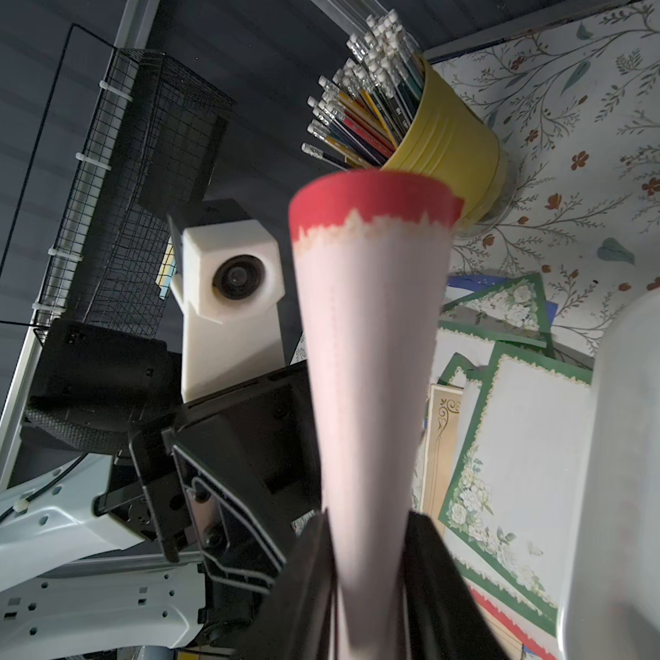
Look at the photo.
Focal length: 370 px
Seen from the wrist camera, the stationery paper @ (507,510) is offset from the fingertips by 112 mm to the right.
The forward offset of the stationery paper @ (507,510) from the gripper's fingertips along the gripper's axis is 151 mm.
